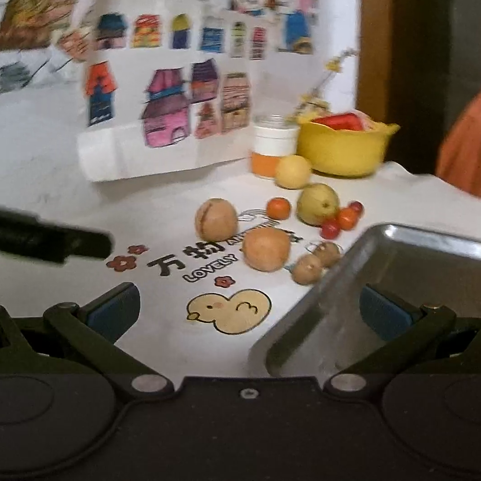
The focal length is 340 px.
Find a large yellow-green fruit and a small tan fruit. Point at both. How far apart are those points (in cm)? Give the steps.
Large yellow-green fruit: at (317, 205), depth ≈ 40.2 cm
Small tan fruit: at (216, 219), depth ≈ 36.8 cm
Difference in the image plane ≈ 11.8 cm
Depth difference = 40.2 - 36.8 = 3.4 cm
Distance = sqrt(difference in the image plane^2 + depth difference^2) = sqrt(11.8^2 + 3.4^2) = 12.3 cm
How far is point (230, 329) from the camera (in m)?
0.247
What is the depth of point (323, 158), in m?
0.604
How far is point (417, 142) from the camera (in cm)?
86.4
